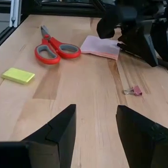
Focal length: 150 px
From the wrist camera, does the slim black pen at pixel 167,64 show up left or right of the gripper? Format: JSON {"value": "right"}
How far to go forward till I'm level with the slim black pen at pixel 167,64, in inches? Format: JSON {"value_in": 6.5}
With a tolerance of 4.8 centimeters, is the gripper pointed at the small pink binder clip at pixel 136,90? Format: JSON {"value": false}
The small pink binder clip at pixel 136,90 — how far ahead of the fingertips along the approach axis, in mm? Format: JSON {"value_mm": 102}
